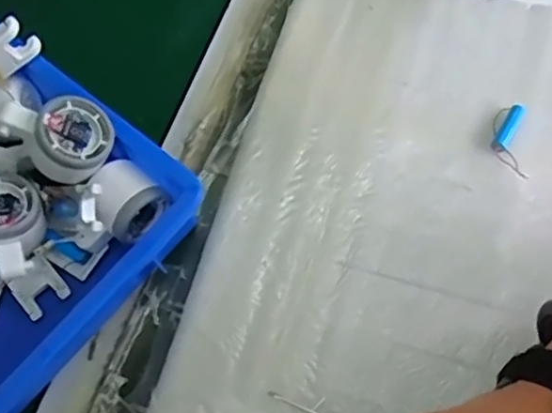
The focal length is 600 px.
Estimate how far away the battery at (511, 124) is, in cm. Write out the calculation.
Endpoints: (519, 103), (496, 150)
Physical size ≈ 4.9 cm
Size in the image = √((519 − 496)² + (150 − 103)²) = 52 px
Distance = focal length × physical size / size in the image = 600 × 4.9 / 52 = 56.5 cm
